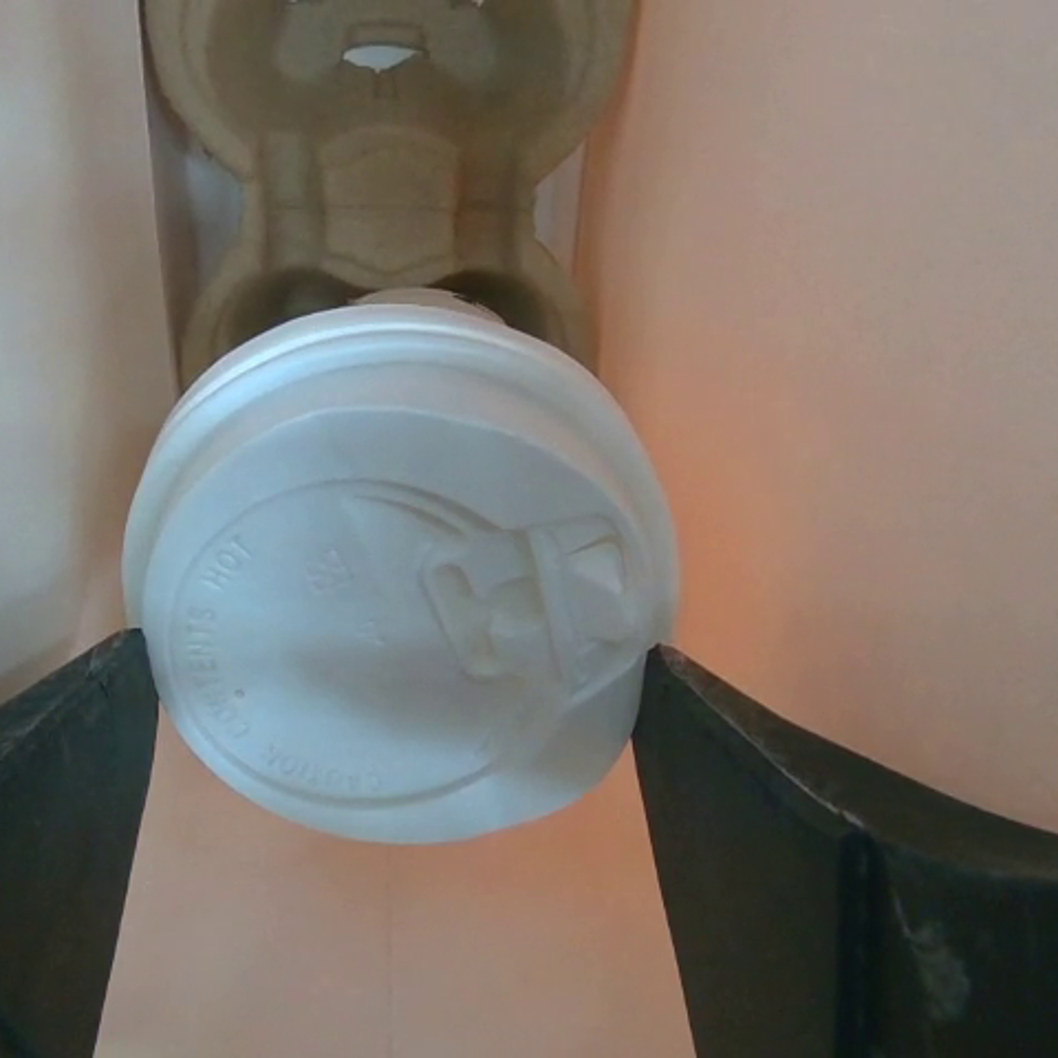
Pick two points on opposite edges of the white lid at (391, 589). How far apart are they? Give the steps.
True span ~ 8.4 cm
Opposite edges: (302, 823), (495, 321)
Span in the image = sqrt((495 - 302)**2 + (823 - 321)**2) = 538 px
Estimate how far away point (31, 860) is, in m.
0.097
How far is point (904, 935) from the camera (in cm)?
6.7
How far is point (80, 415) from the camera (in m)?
0.161
